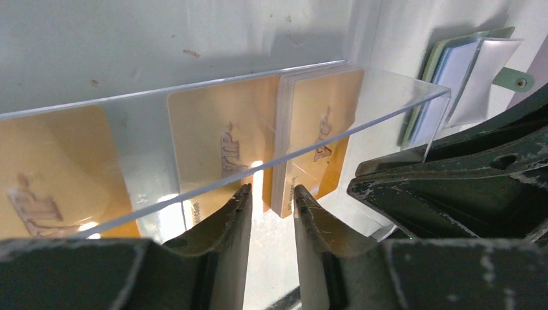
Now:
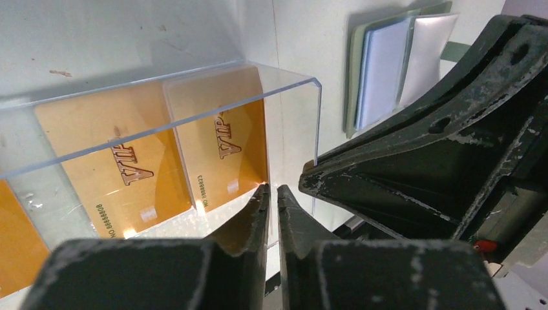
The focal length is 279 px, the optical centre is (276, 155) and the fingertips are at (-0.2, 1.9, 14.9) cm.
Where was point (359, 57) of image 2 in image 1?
[432, 71]
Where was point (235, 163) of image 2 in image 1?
[323, 166]
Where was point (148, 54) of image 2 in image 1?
[270, 44]
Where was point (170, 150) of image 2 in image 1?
[269, 148]
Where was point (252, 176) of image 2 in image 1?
[331, 181]
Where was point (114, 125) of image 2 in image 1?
[229, 117]
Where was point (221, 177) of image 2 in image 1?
[308, 180]
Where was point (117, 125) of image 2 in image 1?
[232, 118]
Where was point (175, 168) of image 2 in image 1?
[267, 167]
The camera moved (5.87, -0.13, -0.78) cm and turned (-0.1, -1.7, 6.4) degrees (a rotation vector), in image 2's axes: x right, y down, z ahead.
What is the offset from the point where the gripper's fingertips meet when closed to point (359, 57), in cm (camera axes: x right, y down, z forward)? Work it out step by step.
Match in image 1: (432, 71)
Lens distortion: small
With the camera's turn undone = (432, 71) rotated by (0.1, 1.7, -6.4) degrees = (432, 51)
Shift in x = 432 − 359 = 73 px
Pixels from centre = 432 − 276 = 156 px
Depth = (focal length × move right − pixels from centre × move ahead) ÷ shift = (279 × 5.87 − 156 × (-0.78)) ÷ 73 = (1637.73 − (-121.68)) ÷ 73 = 1759.41 ÷ 73 = 24.1 cm
Right of the camera = (x − centre x) × depth ÷ focal length = (359 − 276) × 24.1 ÷ 279 = 7.2 cm
Down from the camera = (y − centre y) × depth ÷ focal length = (57 − 155) × 24.1 ÷ 279 = -8.5 cm
From the fingertips = (right, down, depth) − fingertips = (7.2, -8.5, 24.1) − (-0.2, 1.9, 14.9) = (7.4, -10.4, 9.2) cm
Between the fingers? no
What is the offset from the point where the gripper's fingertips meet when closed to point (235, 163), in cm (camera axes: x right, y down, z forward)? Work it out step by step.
Match in image 1: (323, 166)
Lens distortion: small
With the camera's turn undone = (323, 166) rotated by (0.1, 1.7, -6.4) degrees = (332, 160)
Shift in x = 332 − 235 = 97 px
Pixels from centre = 332 − 276 = 56 px
Depth = (focal length × move right − pixels from centre × move ahead) ÷ shift = (279 × 5.87 − 56 × (-0.78)) ÷ 97 = (1637.73 − (-43.68)) ÷ 97 = 1681.41 ÷ 97 = 17.3 cm
Right of the camera = (x − centre x) × depth ÷ focal length = (235 − 276) × 17.3 ÷ 279 = -2.5 cm
Down from the camera = (y − centre y) × depth ÷ focal length = (163 − 155) × 17.3 ÷ 279 = 0.5 cm
From the fingertips = (right, down, depth) − fingertips = (-2.5, 0.5, 17.3) − (-0.2, 1.9, 14.9) = (-2.3, -1.4, 2.4) cm
Between the fingers? no
